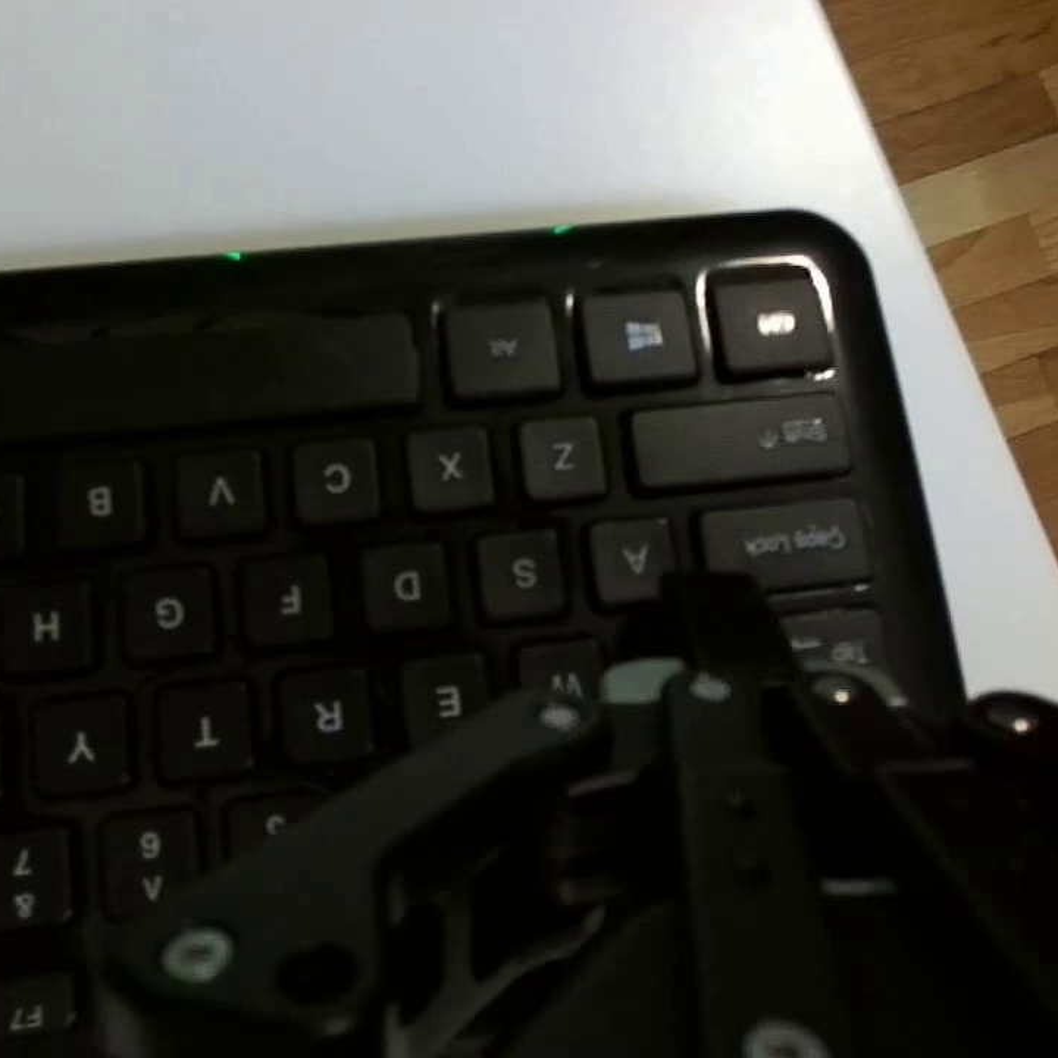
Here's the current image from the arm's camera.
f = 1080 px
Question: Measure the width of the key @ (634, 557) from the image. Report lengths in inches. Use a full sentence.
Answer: The true width of the key @ (634, 557) is 0.5 inches.

